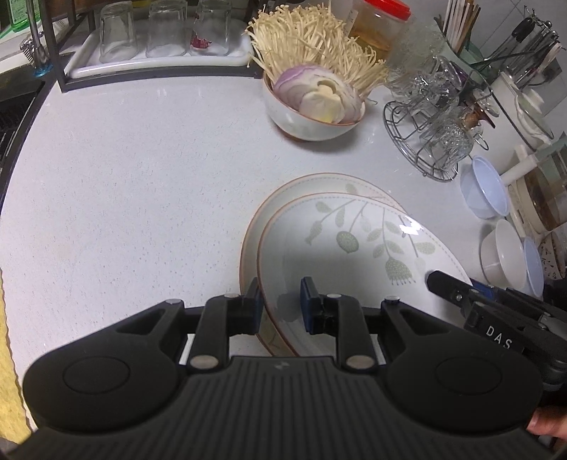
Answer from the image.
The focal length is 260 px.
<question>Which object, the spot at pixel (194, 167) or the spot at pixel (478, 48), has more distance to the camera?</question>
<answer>The spot at pixel (478, 48)</answer>
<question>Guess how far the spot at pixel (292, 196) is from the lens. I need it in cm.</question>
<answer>20.5 cm</answer>
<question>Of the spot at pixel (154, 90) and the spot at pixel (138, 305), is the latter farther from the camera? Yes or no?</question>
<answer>No</answer>
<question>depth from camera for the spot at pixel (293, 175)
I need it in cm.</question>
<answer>28.3 cm</answer>
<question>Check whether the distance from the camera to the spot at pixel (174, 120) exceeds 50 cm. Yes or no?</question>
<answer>No</answer>
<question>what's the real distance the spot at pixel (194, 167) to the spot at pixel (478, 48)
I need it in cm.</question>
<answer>69.5 cm</answer>
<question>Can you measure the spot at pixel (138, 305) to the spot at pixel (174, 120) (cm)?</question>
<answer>20.0 cm</answer>
